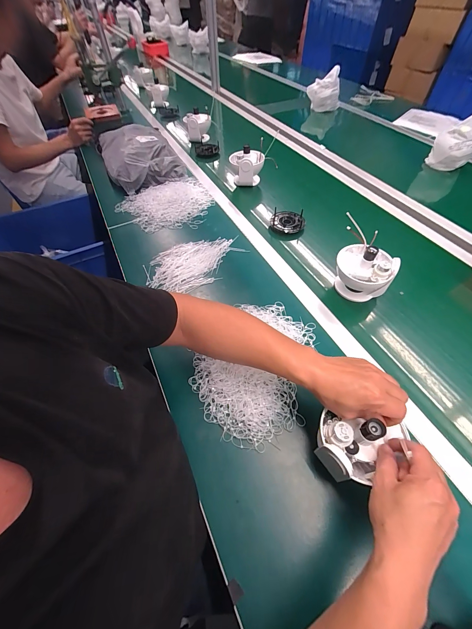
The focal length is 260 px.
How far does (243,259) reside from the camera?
2.219 ft

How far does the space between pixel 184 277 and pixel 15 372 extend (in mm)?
462

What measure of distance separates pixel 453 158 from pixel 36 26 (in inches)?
78.37

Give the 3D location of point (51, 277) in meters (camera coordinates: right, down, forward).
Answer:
(-0.179, -0.036, 0.249)

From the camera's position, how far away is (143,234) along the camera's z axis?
2.452ft

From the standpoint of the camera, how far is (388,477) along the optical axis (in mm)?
297

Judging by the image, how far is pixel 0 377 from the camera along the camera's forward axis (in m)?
0.19

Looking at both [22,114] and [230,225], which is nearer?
[230,225]

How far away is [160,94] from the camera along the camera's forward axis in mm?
1327

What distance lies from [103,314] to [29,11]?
1843 millimetres

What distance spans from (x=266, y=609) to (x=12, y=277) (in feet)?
1.50

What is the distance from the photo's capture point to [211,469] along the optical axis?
399 millimetres

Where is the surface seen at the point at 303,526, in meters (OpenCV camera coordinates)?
(0.093, 0.292, 0.354)

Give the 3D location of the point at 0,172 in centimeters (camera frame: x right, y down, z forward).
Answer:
(-101.9, -61.3, 111.2)

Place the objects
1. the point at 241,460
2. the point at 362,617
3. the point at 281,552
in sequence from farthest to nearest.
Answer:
the point at 241,460
the point at 281,552
the point at 362,617

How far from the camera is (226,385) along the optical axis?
454 millimetres

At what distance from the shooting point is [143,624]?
205 millimetres

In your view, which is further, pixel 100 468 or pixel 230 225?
pixel 230 225

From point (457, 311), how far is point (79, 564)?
0.86m

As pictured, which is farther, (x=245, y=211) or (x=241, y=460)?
(x=245, y=211)

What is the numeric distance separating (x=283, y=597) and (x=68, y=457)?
1.064ft

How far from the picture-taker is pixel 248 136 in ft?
4.03

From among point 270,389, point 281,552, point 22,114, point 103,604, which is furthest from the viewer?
point 22,114
